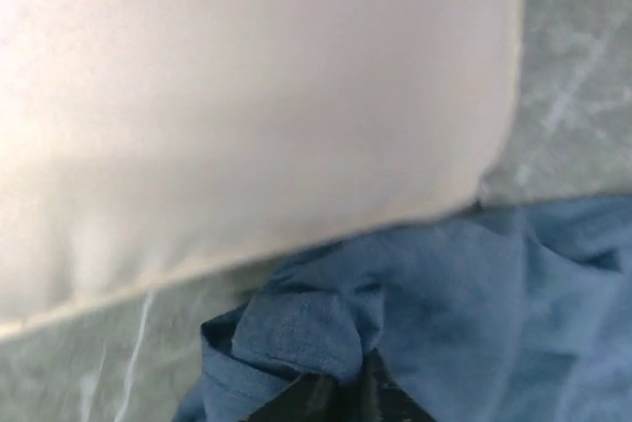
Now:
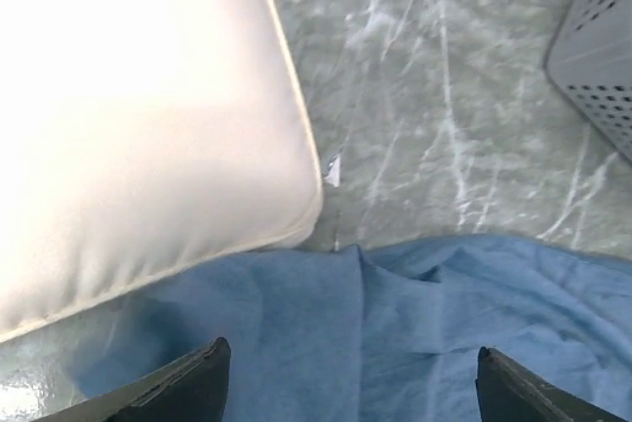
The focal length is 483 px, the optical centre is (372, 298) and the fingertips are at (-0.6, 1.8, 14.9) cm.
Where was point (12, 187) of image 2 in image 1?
out of view
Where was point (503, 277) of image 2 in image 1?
out of view
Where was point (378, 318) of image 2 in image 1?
[524, 310]
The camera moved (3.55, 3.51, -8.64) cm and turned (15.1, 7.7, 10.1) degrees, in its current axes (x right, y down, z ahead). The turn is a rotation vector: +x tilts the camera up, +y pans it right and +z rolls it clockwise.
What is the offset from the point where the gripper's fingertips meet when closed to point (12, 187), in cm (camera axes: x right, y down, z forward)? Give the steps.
Same point in image 1: out of view, so can't triangulate
Estimated depth ≈ 14.8 cm
Right of the camera ≈ -11.2 cm
Down from the camera ≈ -3.4 cm
Offset = (right, down, depth) - fingertips = (-11.2, -3.4, 14.8) - (-0.6, 1.8, 14.9) = (-10.6, -5.2, -0.1) cm
Between the fingers? no
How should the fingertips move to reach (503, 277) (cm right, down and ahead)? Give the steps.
Same point in image 1: out of view, so can't triangulate
Estimated depth ≈ 32.3 cm
Right of the camera = (x - centre x) * depth / focal length = (503 - 372) * 32.3 / 483 = 8.8 cm
Down from the camera = (y - centre y) * depth / focal length = (277 - 298) * 32.3 / 483 = -1.4 cm
Offset = (right, down, depth) - fingertips = (8.8, -1.4, 32.3) - (-0.6, 1.8, 14.9) = (9.4, -3.2, 17.4) cm
Between the fingers? no
